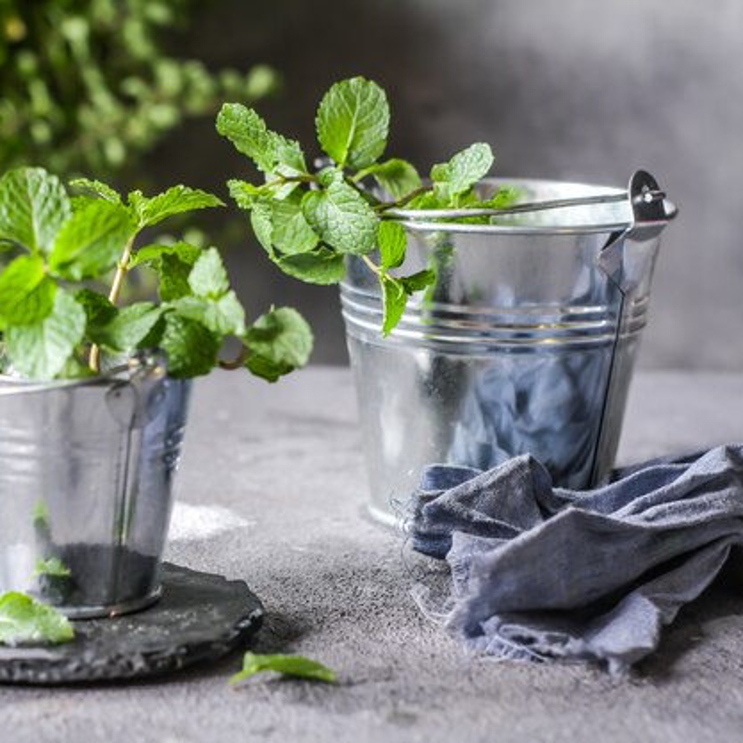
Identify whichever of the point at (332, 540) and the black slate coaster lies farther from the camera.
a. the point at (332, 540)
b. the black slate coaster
a. the point at (332, 540)
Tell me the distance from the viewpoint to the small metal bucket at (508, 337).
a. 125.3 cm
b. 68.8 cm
b. 68.8 cm
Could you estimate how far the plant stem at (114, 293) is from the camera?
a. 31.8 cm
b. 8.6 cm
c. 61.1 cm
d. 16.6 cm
c. 61.1 cm
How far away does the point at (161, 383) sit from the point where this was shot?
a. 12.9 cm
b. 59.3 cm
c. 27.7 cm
b. 59.3 cm
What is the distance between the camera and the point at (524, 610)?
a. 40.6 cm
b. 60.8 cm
b. 60.8 cm
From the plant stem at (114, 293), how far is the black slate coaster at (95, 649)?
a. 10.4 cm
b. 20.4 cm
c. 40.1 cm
a. 10.4 cm
